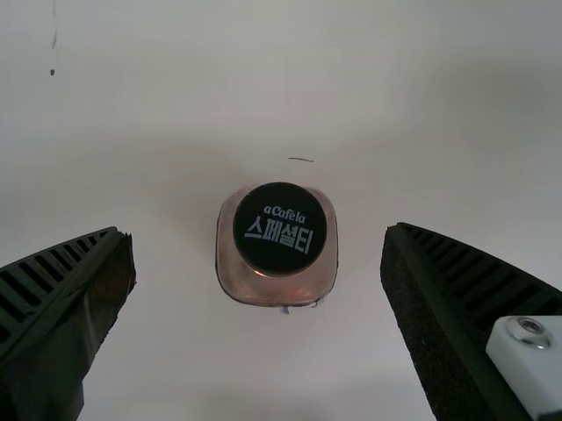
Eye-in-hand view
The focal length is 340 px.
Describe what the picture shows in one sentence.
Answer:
A bottle with a dark cap bearing white Korean lettering stands on a pale surface, seen from above between two black gripper fingers.
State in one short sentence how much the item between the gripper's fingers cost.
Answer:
I can't tell its price from the photo.
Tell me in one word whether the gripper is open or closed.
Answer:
Open
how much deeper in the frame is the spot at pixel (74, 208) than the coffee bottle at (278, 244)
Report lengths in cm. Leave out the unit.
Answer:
16.7
